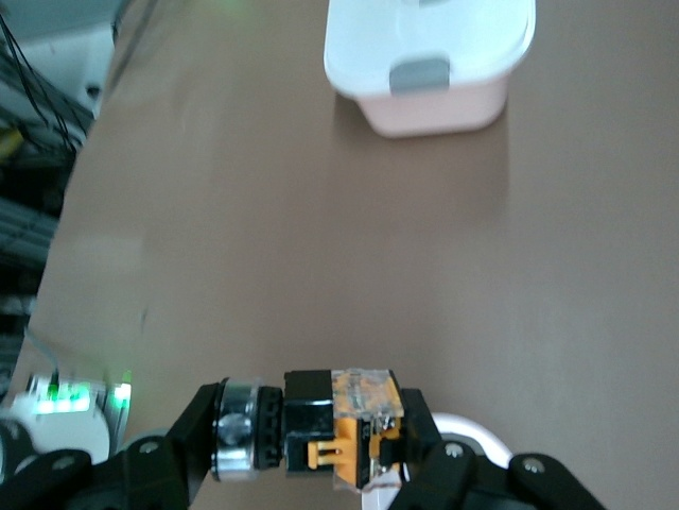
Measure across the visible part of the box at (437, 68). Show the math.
Physical size ≈ 21.4 cm
Endpoints: (325, 68), (514, 68)
Size in pixels = 514 - 325 = 189 px
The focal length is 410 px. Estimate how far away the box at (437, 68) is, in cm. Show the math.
Depth = focal length * physical size / size in pixels = 410 * 21.4 / 189 = 46.4 cm
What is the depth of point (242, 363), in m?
0.587
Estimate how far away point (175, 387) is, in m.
0.609
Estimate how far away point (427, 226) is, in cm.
55.9
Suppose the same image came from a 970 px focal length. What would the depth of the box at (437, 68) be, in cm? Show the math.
Depth = focal length * physical size / size in pixels = 970 * 21.4 / 189 = 109.8 cm
